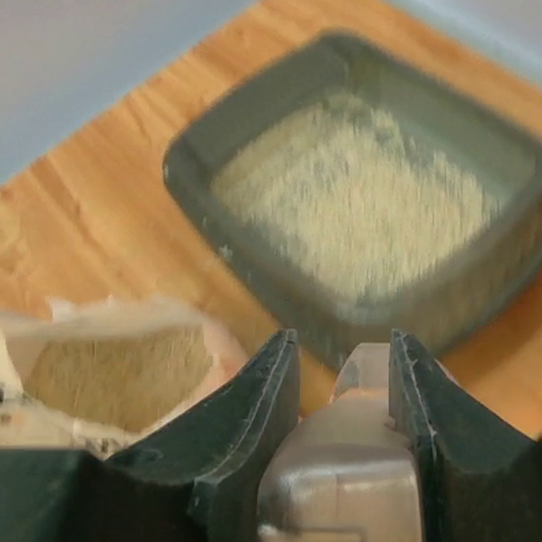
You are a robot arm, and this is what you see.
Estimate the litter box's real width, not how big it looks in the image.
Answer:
263 mm
